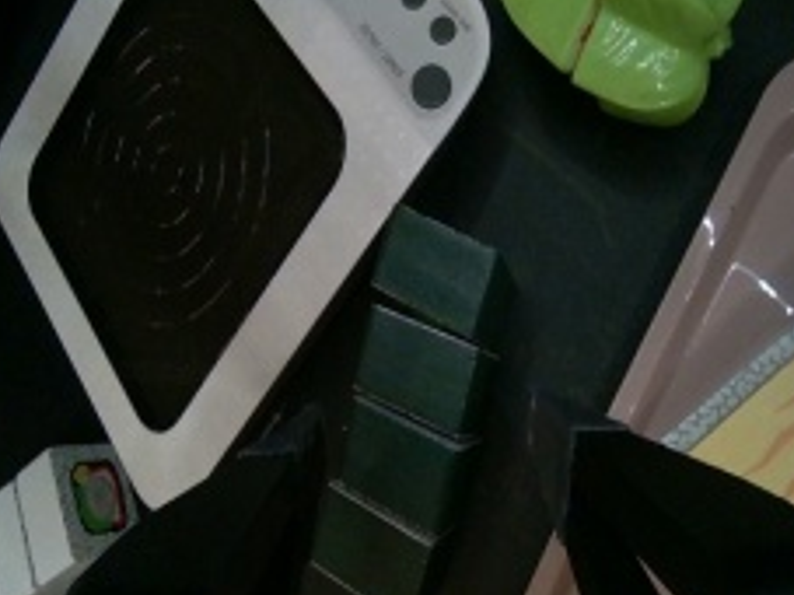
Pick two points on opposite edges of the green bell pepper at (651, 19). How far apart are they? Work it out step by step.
True size ≈ 6.2 cm
Endpoints: (512, 19), (732, 19)
Size in pixels = 732 - 512 = 220 px
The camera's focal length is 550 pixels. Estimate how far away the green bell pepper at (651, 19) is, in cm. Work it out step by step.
Depth = focal length × true size / size in pixels = 550 × 6.2 / 220 = 15.5 cm
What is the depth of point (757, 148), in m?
0.16
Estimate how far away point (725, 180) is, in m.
0.17
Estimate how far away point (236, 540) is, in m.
0.09
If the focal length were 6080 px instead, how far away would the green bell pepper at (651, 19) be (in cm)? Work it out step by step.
Depth = focal length × true size / size in pixels = 6080 × 6.2 / 220 = 171.3 cm
